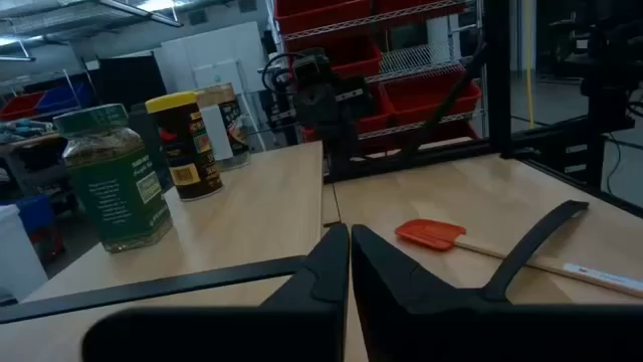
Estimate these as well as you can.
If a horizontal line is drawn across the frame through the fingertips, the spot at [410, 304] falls below it.
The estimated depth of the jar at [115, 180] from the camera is 229 millimeters.
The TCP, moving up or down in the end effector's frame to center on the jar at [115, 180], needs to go 20 millimeters down.
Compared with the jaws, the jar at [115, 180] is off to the left.
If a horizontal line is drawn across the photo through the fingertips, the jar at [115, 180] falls above it.
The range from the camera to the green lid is 228 millimeters.
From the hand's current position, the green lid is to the left.
